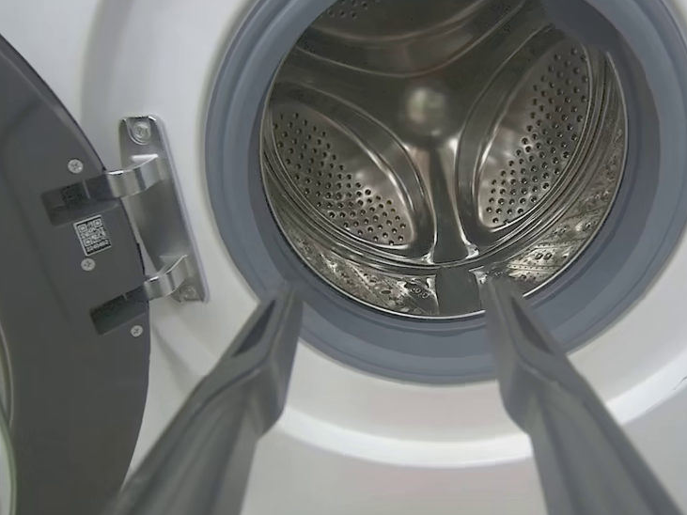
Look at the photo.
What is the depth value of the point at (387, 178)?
It's 0.729 m away.
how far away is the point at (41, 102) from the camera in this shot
Somewhere near 0.260 m.
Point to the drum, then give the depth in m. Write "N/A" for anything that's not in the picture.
(444, 135), 0.685 m
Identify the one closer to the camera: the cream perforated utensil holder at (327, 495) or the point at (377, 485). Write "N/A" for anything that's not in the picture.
N/A
